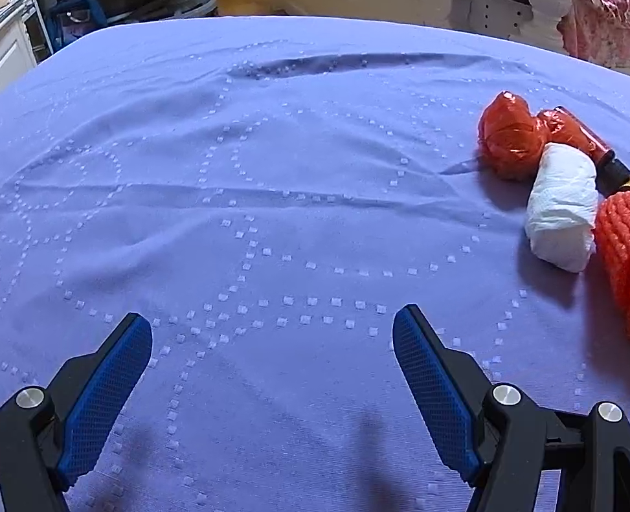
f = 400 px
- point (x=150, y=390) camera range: 13.7 centimetres
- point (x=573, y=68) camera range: 31.4 centimetres
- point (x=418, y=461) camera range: 12.4 centimetres
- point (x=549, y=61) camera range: 31.8 centimetres
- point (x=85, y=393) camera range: 7.0 centimetres
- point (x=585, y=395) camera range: 13.2 centimetres
